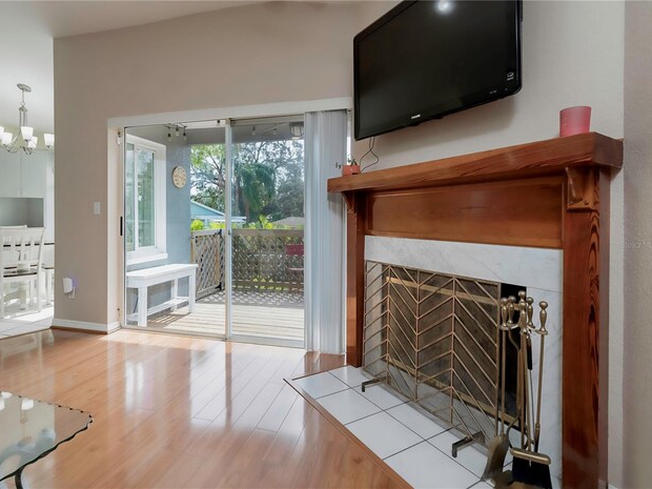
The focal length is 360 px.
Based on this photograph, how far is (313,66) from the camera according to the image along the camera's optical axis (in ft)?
9.01

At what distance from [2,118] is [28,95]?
3.90 ft

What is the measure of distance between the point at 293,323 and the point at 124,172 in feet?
7.07

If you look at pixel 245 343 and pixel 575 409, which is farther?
pixel 245 343

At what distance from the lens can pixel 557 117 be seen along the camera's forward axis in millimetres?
1433

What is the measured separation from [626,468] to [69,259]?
4.12 metres

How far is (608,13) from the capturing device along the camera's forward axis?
128 centimetres

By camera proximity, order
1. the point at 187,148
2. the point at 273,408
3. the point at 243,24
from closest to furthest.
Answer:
1. the point at 273,408
2. the point at 243,24
3. the point at 187,148

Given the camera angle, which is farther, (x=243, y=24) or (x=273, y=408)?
(x=243, y=24)

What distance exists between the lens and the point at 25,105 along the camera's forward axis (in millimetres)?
4907

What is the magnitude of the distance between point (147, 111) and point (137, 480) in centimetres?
289

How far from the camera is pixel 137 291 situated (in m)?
3.53

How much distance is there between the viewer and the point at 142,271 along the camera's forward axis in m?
3.65

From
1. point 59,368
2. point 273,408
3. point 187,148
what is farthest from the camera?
point 187,148

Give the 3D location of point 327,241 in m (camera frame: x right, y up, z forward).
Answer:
(0.01, 0.02, 2.80)

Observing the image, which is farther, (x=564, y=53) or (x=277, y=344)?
(x=277, y=344)

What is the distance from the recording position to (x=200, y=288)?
4.58 metres

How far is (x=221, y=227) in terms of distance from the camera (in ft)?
15.7

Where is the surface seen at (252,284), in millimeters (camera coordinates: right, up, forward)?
(-633, -346, 3108)

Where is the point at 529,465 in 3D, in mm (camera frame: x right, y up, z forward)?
(720, -782, 1281)

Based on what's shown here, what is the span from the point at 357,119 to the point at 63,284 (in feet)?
10.3

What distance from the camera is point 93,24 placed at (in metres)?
3.14

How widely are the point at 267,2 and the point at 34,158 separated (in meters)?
4.95
